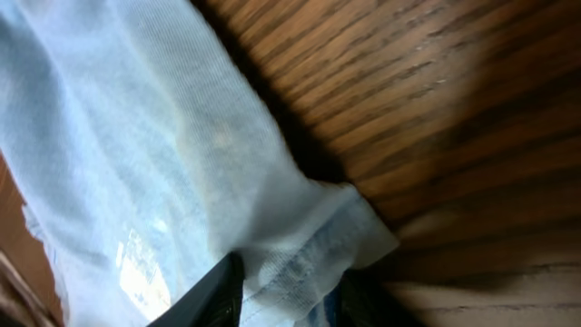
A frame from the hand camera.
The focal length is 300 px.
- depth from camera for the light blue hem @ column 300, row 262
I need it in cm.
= 8.9
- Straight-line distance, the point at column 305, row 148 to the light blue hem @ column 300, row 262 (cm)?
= 3.5
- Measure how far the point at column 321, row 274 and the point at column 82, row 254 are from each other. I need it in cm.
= 19.8
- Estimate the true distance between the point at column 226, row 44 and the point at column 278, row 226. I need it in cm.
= 5.5
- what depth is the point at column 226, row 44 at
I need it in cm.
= 8.3
